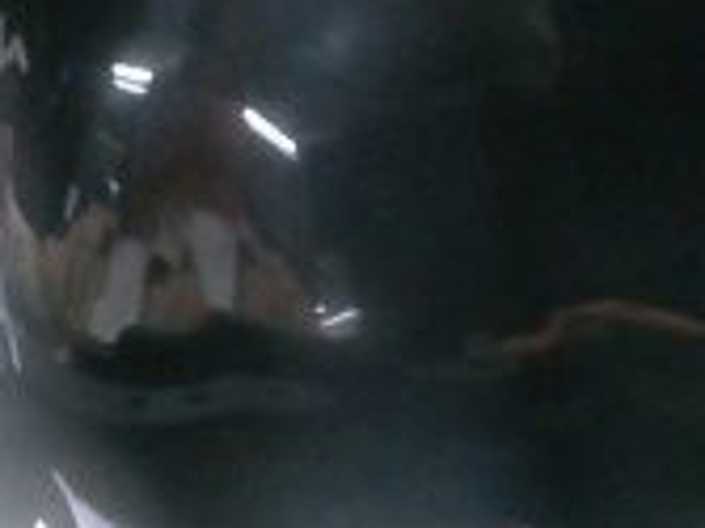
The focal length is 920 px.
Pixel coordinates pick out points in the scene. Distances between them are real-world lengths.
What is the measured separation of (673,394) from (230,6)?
0.120ft

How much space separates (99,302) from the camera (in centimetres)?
5.9

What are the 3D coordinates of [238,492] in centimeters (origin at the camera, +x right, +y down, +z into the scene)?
(-0.8, 1.5, 6.1)

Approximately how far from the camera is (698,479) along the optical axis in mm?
64

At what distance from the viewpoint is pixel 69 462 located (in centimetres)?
6.6

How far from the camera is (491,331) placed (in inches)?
2.19

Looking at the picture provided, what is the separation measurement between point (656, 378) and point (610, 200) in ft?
0.041

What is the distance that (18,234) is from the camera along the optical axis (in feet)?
0.204

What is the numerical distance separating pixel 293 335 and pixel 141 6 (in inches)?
0.87

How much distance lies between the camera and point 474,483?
60 mm

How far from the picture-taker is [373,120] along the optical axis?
5.2cm

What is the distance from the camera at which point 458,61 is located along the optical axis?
0.170 ft

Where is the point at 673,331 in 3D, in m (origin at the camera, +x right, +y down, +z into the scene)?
(0.019, 0.004, 0.058)

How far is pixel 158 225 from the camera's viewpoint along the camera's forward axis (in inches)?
2.20

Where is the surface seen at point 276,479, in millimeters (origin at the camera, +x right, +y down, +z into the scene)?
(-5, 14, 60)

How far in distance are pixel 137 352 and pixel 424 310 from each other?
1.9 centimetres

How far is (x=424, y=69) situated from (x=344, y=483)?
27 millimetres
